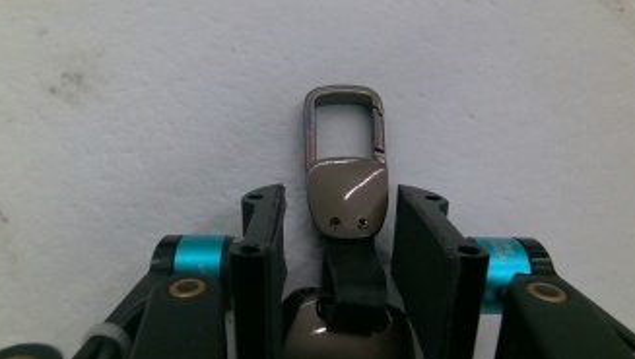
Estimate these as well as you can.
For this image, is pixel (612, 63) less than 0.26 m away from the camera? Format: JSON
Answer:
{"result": true}
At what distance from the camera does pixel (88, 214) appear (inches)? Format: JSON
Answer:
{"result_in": 4.4}
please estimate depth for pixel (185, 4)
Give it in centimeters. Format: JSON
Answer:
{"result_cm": 13.1}
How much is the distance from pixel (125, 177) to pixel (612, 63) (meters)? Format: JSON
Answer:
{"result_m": 0.146}
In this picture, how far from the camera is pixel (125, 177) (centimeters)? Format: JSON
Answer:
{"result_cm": 11.6}
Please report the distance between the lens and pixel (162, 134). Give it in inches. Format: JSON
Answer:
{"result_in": 4.7}
